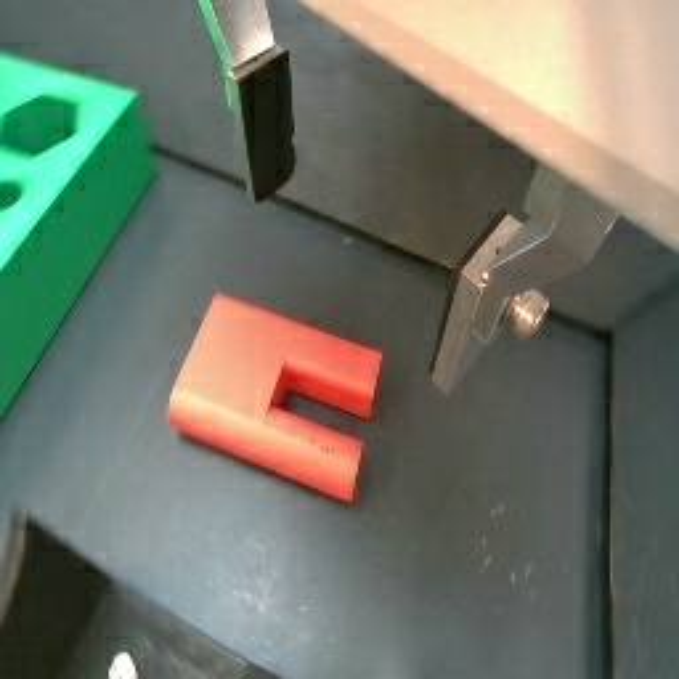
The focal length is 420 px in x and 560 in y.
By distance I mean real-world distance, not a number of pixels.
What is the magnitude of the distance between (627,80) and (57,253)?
0.276m

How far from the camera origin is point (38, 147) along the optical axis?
0.946 feet

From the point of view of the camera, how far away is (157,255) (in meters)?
0.284

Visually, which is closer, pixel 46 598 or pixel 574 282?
pixel 46 598

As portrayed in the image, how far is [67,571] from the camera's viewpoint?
0.158m

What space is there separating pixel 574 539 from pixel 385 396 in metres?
0.111

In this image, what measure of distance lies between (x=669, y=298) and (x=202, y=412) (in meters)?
0.271

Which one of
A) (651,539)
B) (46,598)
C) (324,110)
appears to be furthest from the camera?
(324,110)

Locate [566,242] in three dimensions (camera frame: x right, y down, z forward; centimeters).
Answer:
(5.2, -1.6, 9.1)

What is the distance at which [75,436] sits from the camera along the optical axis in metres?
0.225

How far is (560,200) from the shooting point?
0.088 meters

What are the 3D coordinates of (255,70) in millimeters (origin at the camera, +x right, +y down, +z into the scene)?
(-24, -65, 132)

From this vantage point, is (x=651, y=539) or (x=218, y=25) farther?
(x=651, y=539)

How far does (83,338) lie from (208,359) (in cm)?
9.3

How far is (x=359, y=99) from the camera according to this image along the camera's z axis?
27.7 cm

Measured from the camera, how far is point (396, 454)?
0.747 feet

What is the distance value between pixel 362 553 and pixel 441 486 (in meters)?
0.051

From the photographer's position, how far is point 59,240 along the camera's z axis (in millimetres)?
243

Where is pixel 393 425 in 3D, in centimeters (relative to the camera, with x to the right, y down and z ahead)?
(3.5, 3.7, 23.5)

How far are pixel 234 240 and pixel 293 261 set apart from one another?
0.044m

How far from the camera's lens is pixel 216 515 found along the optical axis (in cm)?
21.0

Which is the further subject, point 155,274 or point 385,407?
point 155,274

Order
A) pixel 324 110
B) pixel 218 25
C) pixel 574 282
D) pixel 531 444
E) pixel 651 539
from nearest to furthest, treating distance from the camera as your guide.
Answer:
pixel 218 25 → pixel 651 539 → pixel 531 444 → pixel 574 282 → pixel 324 110
